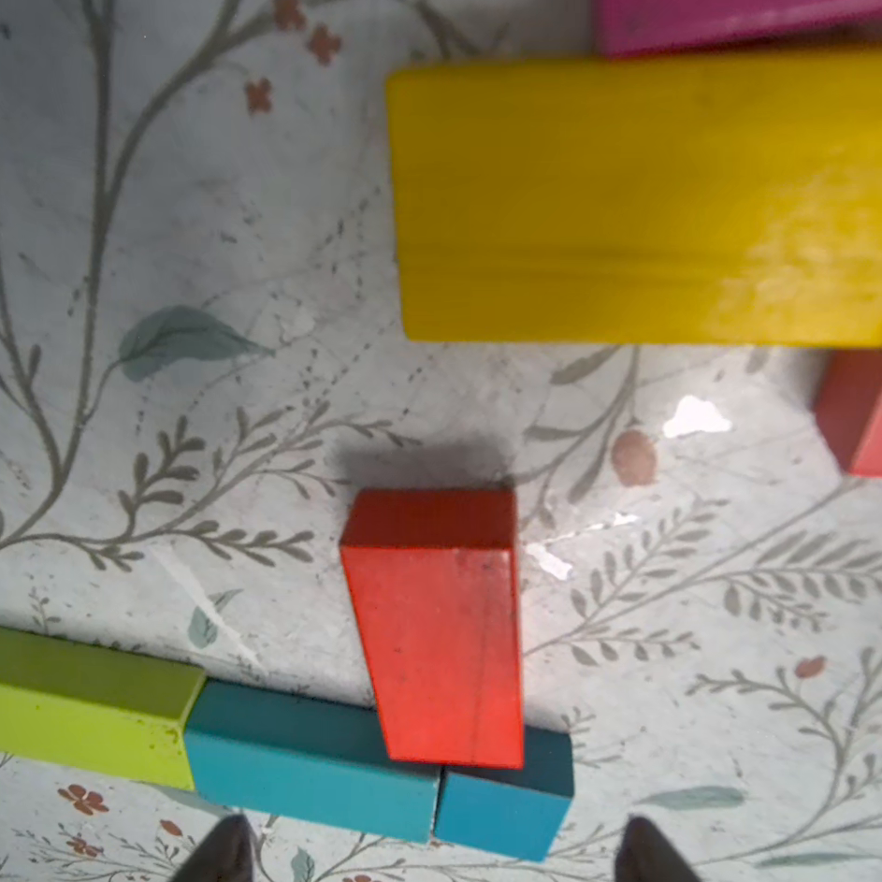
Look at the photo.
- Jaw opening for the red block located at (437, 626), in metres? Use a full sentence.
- The red block located at (437, 626) measures 0.030m across.
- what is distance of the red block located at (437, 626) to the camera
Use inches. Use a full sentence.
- Relative to the camera, the red block located at (437, 626) sits at a depth of 4.6in.
